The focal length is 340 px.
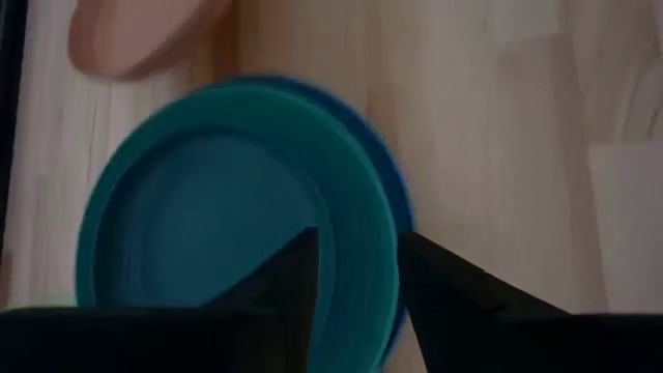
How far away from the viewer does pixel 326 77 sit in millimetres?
267

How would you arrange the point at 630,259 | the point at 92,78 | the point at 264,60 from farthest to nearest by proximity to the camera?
the point at 92,78 → the point at 264,60 → the point at 630,259

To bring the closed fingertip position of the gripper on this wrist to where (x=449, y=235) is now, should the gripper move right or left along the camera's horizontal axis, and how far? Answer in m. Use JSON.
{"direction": "right", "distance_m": 0.068}

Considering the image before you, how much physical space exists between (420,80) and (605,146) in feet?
0.422

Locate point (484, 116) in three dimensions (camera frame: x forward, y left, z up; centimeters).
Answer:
(23.5, -10.5, 5.1)

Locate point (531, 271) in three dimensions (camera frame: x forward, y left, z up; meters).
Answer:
(0.215, -0.128, -0.053)

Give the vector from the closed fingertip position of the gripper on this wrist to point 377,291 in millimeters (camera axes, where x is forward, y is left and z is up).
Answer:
(91, -16, -42)

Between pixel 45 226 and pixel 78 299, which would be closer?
pixel 78 299

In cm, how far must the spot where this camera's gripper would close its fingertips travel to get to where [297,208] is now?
12.1

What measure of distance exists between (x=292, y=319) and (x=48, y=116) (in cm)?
39.9

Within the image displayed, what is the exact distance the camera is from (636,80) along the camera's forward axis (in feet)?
0.708

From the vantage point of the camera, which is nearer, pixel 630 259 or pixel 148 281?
pixel 630 259

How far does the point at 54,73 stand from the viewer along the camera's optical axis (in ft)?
1.115

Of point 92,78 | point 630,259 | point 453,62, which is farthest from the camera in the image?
point 92,78

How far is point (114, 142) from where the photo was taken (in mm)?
308

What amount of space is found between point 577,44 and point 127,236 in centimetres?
35.6

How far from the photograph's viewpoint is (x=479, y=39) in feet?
0.797

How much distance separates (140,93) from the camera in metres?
0.309

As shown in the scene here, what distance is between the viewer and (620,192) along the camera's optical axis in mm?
209

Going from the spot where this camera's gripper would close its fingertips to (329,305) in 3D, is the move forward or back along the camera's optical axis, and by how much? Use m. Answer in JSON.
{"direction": "forward", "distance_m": 0.100}

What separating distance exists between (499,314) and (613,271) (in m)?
0.208

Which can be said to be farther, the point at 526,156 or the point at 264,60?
the point at 264,60

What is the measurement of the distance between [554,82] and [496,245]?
118 millimetres

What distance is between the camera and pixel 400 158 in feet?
0.802

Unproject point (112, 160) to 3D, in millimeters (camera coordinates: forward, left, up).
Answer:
(260, 174, 23)

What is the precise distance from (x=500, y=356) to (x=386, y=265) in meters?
0.146

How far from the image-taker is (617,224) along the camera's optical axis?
0.207 meters
